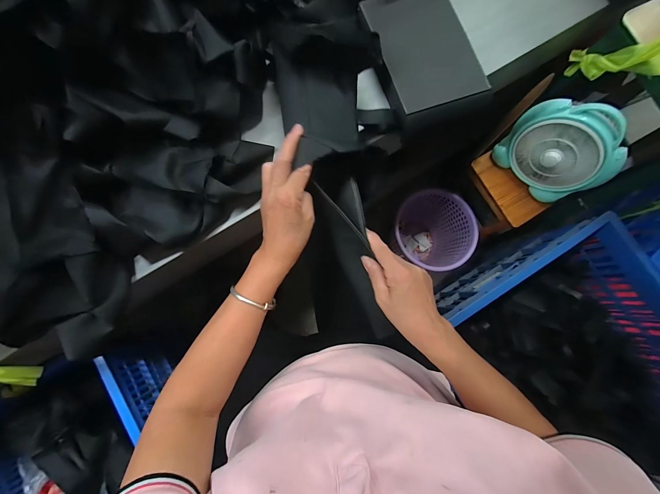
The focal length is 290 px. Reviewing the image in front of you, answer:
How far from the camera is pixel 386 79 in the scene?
0.48 m

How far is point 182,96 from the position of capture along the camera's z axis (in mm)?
391

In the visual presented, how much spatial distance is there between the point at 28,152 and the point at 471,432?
0.54 m

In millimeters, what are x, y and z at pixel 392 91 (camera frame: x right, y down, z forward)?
(103, -259, 477)

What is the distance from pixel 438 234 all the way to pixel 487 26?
685 millimetres

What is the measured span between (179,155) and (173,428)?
0.35 meters

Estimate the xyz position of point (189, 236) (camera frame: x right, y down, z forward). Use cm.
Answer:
(-20.5, -1.6, 42.1)

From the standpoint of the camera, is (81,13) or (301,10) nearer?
(81,13)

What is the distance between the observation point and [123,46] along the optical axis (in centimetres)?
35.2

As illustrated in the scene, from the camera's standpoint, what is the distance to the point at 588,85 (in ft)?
3.74

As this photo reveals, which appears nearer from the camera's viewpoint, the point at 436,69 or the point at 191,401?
the point at 191,401

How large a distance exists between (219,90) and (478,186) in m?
0.73

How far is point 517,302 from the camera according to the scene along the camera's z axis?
2.767ft

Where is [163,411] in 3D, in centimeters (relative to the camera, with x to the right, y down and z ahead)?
(-18.1, 17.9, 31.3)

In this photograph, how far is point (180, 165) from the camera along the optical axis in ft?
1.35

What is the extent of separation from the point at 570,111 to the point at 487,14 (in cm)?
27.9

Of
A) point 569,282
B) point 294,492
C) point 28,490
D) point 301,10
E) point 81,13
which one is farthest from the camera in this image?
point 569,282

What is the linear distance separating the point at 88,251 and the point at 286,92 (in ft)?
1.13

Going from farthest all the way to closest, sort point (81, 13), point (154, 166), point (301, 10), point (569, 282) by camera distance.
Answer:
1. point (569, 282)
2. point (301, 10)
3. point (154, 166)
4. point (81, 13)

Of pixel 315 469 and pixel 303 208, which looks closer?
pixel 315 469

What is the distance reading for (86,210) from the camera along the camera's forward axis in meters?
0.36

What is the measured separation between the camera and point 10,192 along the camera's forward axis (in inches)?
12.65

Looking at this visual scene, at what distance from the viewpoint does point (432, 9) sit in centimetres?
49.0
